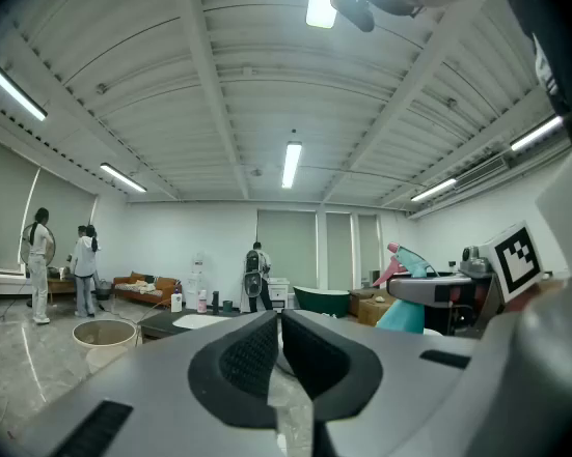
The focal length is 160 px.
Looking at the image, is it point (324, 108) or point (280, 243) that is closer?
point (324, 108)

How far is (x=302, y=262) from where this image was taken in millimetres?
3741

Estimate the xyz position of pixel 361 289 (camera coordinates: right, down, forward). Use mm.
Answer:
(1766, 1413, 3334)

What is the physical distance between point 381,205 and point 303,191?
215.2 centimetres

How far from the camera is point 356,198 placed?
3.850m

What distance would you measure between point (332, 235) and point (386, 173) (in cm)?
190.7

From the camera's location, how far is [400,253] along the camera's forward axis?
201mm

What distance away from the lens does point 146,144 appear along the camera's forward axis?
1723 mm

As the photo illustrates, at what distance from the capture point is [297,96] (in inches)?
53.71

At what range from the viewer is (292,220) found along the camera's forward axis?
3.941 metres

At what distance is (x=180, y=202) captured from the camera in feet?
11.777

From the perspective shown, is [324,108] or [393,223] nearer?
[324,108]

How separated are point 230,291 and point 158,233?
2453mm

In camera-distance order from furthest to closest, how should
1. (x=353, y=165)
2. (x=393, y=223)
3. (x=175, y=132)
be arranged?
(x=393, y=223)
(x=353, y=165)
(x=175, y=132)

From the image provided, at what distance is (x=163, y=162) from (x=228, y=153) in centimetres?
144.1

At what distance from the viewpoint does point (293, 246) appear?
3.803 metres

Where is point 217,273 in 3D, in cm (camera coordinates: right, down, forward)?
(-159.0, 105.2, 337.2)

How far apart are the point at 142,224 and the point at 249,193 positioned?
313.3cm

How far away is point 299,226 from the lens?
154.48 inches

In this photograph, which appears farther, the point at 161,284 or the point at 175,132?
the point at 161,284

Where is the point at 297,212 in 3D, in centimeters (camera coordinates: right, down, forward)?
(29.5, -40.0, 399.5)

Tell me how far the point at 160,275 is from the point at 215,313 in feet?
10.982

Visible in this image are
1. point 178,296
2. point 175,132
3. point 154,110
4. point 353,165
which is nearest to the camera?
point 178,296
